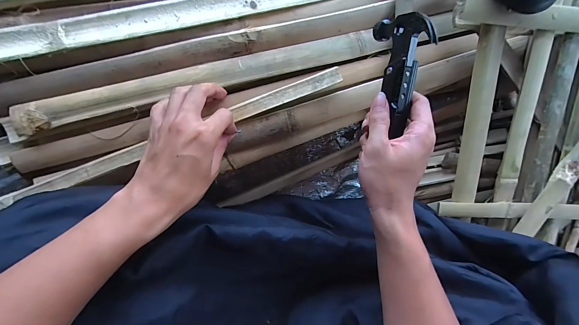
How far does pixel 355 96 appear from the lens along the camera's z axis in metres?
0.355

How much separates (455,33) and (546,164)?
0.710 ft

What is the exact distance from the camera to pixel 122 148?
0.334 meters

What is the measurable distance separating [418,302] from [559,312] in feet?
0.483

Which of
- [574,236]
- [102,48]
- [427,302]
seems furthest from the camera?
[574,236]

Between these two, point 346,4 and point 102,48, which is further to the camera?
point 346,4

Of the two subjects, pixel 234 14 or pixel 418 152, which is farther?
pixel 234 14

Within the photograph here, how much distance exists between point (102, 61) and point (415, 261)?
0.395 m

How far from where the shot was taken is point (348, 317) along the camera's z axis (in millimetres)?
341

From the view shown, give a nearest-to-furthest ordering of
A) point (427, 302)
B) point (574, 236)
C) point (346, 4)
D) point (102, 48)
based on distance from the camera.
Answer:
point (427, 302) < point (102, 48) < point (346, 4) < point (574, 236)

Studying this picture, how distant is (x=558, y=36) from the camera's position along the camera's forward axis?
1.105 feet

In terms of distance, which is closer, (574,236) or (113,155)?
(113,155)

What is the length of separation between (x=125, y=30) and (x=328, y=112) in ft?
0.833

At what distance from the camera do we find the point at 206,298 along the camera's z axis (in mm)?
319

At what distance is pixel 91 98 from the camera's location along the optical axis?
0.314 meters

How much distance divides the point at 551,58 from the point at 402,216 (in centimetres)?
29.7

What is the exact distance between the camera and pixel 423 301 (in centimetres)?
25.6

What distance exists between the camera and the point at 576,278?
0.950 ft

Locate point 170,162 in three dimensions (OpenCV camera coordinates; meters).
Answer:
(-0.113, 0.000, 0.258)

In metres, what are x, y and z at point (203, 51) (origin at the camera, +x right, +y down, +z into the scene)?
(-0.101, -0.131, 0.319)

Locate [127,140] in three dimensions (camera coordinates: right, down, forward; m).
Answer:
(-0.198, -0.027, 0.332)

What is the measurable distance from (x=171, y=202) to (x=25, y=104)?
216mm

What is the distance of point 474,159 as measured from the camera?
1.198ft
